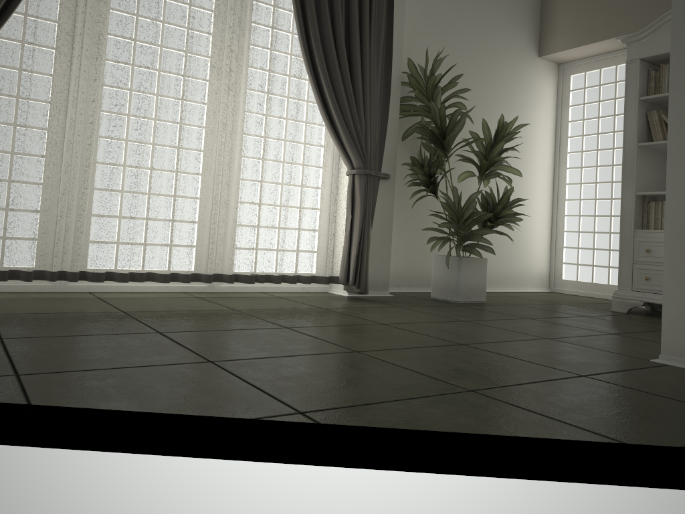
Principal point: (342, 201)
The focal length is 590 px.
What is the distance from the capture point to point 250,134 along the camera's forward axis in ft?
13.4

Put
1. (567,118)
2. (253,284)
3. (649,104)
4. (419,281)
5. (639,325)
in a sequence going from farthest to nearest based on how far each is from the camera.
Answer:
(567,118) > (419,281) > (649,104) > (253,284) > (639,325)

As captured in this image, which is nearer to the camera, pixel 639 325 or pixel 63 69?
pixel 63 69

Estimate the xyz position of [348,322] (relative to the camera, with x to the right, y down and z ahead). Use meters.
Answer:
(0.03, 0.65, 3.13)

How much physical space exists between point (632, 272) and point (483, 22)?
2.79 m

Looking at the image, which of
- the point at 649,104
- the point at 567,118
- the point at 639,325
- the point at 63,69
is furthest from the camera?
the point at 567,118

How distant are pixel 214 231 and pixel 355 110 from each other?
1317 millimetres

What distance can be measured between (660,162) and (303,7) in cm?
317

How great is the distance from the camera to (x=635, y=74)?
4728mm

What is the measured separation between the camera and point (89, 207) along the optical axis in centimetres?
351

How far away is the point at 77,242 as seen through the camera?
3.40 meters

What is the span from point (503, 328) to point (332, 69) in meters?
2.11

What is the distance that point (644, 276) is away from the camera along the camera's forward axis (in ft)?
14.9

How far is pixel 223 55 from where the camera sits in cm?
397

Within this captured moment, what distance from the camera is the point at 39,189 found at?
3.28 metres

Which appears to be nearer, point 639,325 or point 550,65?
point 639,325

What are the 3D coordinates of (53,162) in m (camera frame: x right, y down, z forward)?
(-1.67, -0.22, 3.41)

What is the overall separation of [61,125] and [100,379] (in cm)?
218

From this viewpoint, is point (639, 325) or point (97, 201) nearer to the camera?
point (97, 201)

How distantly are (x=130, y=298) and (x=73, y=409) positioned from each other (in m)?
1.92

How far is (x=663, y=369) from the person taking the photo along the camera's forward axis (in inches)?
94.2

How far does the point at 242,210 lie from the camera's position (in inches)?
160

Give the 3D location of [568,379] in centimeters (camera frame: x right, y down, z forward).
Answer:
(80, 63, 209)
